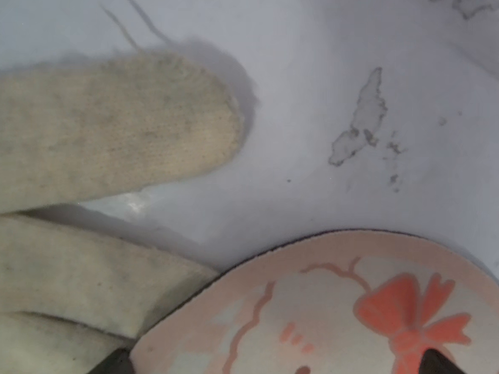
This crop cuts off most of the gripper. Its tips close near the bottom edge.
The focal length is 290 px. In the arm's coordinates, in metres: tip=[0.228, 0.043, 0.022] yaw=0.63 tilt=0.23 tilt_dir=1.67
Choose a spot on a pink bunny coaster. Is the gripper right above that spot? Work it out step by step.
Pink bunny coaster: pixel (276, 372)
Going straight down, the gripper lands at: (280, 357)
Offset right in the picture ≈ -0.001 m
Offset up in the picture ≈ -0.005 m
Picture right, in the arm's axes = (cos(yaw), sin(yaw)) = (cos(0.63), sin(0.63)) = (0.808, 0.589)
Picture up, in the arm's axes = (-sin(yaw), cos(yaw)) = (-0.589, 0.808)
Move = offset right × picture right + offset up × picture up = -0.001 × (0.808, 0.589) + (-0.005) × (-0.589, 0.808) = (0.002, -0.005) m
New position = tip + move = (0.228, 0.043) + (0.002, -0.005) = (0.230, 0.038) m
Length of the move = √(0.002² + (-0.005)²) = 0.005 m
Lined up (within 0.02 m)? 0.005 < 0.02, so yes
